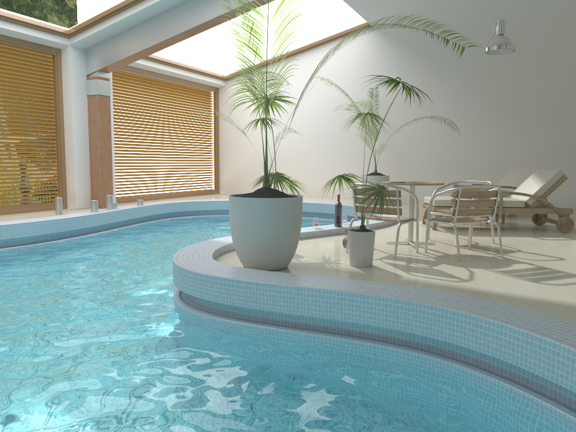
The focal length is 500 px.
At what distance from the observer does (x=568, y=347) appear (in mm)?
2373

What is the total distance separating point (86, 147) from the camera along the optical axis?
9.73 meters

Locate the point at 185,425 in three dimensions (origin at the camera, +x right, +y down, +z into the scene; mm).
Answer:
(-467, 959, 2284)

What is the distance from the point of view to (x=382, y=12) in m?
11.0

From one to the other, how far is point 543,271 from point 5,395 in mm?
4164

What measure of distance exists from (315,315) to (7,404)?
74.3 inches

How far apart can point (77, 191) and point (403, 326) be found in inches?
317

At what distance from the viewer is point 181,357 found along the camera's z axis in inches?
121

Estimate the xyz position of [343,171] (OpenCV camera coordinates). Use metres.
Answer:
(1.42, -1.15, 12.80)

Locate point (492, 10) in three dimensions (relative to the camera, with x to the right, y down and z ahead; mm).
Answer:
(4498, -4510, 10973)

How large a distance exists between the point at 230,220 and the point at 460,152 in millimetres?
8610

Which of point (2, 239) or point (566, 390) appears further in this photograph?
point (2, 239)

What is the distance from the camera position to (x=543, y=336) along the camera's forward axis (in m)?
2.51

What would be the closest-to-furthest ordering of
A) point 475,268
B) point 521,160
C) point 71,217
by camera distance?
1. point 475,268
2. point 71,217
3. point 521,160

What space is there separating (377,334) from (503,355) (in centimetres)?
89

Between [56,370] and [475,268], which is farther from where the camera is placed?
[475,268]

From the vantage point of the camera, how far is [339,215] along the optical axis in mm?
6656

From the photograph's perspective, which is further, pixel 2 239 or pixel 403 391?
pixel 2 239

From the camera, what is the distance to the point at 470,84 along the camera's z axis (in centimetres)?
1131

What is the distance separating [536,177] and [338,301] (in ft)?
17.0

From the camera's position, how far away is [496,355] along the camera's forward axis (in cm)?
276

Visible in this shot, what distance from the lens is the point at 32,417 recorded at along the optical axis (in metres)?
2.35

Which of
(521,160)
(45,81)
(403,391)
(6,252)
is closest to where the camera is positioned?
(403,391)
